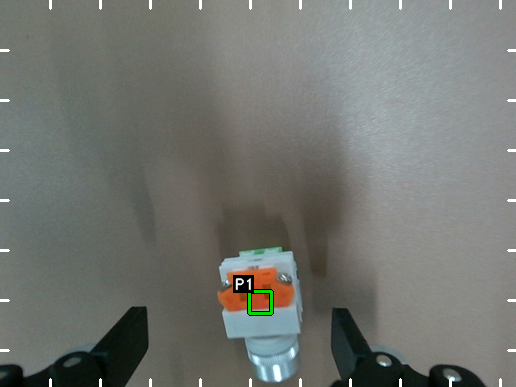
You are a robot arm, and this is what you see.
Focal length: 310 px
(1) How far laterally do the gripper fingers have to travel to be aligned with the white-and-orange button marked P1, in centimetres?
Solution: Right 1.0cm.
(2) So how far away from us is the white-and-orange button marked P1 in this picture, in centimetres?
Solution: 13.3cm.
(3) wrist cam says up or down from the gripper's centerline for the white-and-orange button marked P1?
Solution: Up.
